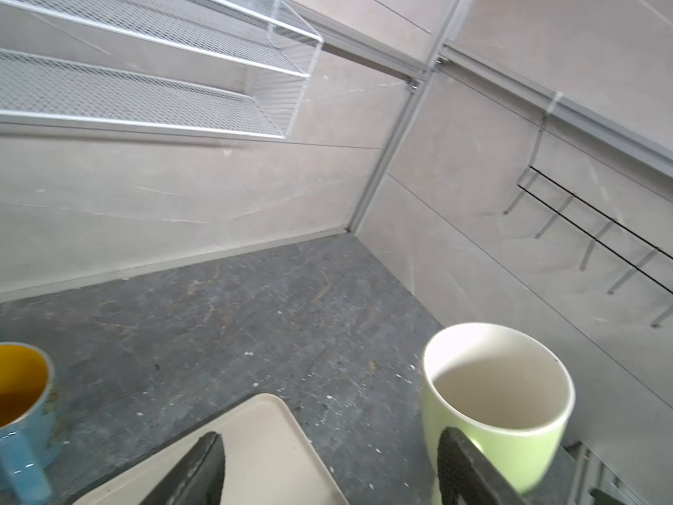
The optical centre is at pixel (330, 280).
Question: Starting at the gripper's fingertips, how far do you go along each camera axis (x right, y down, z forward) to get to the handle? Answer in cm as x, y, z.
Answer: (-25.5, 9.8, 16.4)

Question: The light green mug's position minus the fingertip position, in camera axes x right, y down, z forward, units of cm: what is it?
Answer: (11.9, 2.6, 13.2)

